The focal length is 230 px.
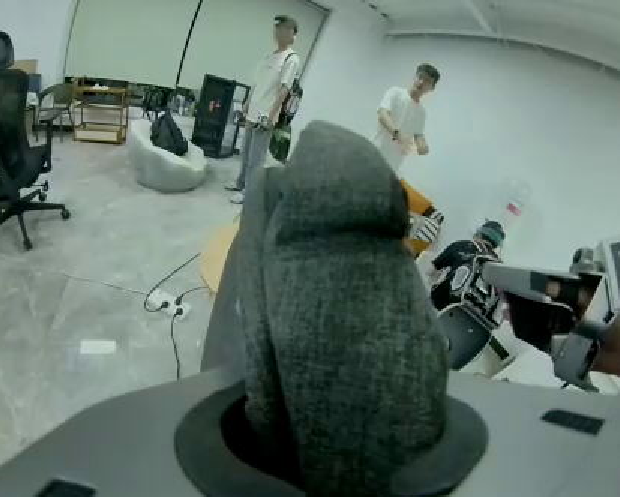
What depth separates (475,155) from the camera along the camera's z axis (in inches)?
70.64

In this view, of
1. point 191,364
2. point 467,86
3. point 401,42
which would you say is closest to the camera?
point 191,364

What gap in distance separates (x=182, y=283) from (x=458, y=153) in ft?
8.613

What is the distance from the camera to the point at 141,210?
4.815ft

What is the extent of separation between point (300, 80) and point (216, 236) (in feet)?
10.410

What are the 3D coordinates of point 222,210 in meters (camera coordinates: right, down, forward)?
(-0.741, -0.317, 1.860)

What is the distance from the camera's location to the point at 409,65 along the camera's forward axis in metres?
2.419

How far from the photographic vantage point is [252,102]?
171.2 centimetres

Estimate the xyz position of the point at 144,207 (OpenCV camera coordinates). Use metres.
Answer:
(-1.250, -0.302, 1.509)

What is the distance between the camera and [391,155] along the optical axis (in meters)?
1.708

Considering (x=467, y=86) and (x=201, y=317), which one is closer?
(x=201, y=317)

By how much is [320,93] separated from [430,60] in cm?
164.2

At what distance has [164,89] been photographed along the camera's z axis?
237.5 centimetres

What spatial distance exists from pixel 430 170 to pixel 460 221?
695mm

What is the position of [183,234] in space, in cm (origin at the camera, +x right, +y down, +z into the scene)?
(-86.3, -9.1, 145.4)

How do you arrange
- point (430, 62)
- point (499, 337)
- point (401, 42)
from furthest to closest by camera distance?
point (401, 42) → point (430, 62) → point (499, 337)

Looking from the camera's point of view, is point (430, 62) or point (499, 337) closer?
point (499, 337)

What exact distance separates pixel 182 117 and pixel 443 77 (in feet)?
10.788

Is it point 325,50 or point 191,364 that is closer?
point 191,364

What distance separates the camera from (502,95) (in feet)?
4.906

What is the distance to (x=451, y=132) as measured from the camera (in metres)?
2.007

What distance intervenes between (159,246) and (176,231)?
194 millimetres

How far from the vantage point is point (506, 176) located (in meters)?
1.538
